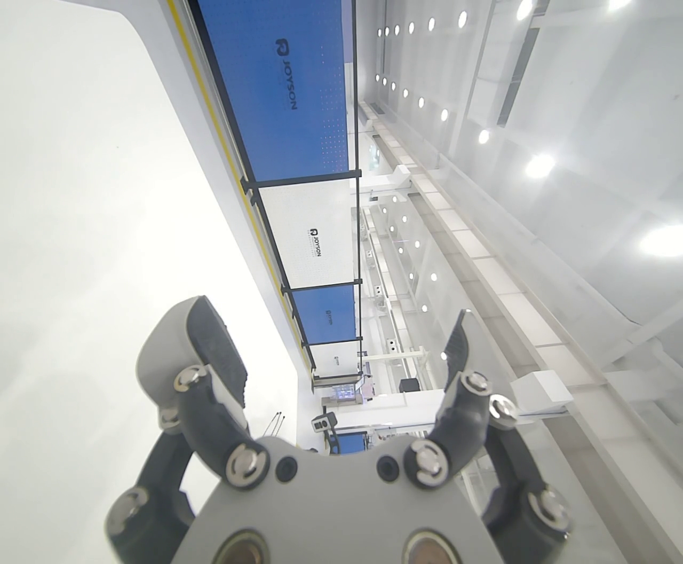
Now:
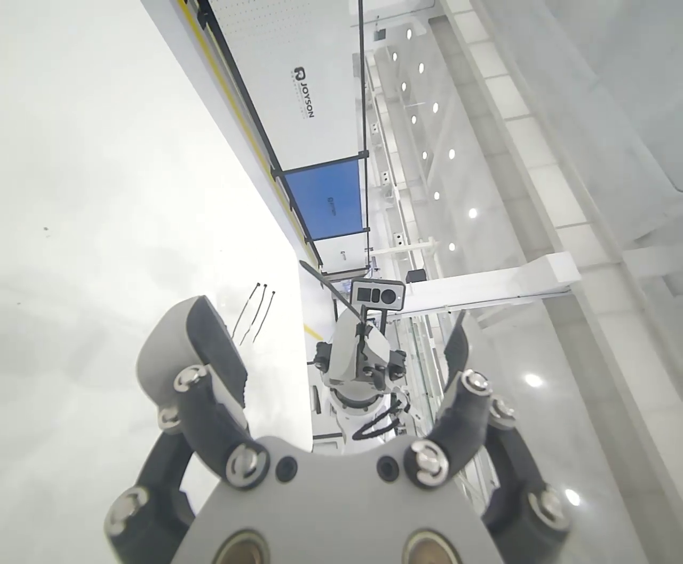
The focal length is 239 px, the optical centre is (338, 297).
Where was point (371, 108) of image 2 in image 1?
[366, 240]
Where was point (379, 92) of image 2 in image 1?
[373, 231]
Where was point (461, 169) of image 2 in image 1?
[443, 289]
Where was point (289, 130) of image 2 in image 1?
[301, 262]
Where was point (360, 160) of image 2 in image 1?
[355, 285]
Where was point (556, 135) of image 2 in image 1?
[515, 271]
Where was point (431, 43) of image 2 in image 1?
[410, 206]
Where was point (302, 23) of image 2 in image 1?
[318, 205]
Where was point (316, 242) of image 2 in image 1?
[311, 347]
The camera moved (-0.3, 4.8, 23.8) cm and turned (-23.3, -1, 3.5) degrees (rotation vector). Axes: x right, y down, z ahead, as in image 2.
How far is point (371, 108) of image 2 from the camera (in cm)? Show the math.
Same point in image 1: (366, 240)
Lens distortion: small
With the camera's turn undone = (366, 240) rotated by (23.3, 1, -3.5) degrees = (369, 116)
Parallax in y = 116 - 108 = 8 px, too small to triangulate
Estimated depth: about 590.7 cm
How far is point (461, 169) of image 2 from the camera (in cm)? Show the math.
Same point in image 1: (443, 289)
Lens distortion: small
With the camera's turn undone = (443, 289) rotated by (23.3, 1, -3.5) degrees = (456, 176)
Parallax in y = 176 - 169 = 7 px, too small to triangulate
Estimated depth: about 481.5 cm
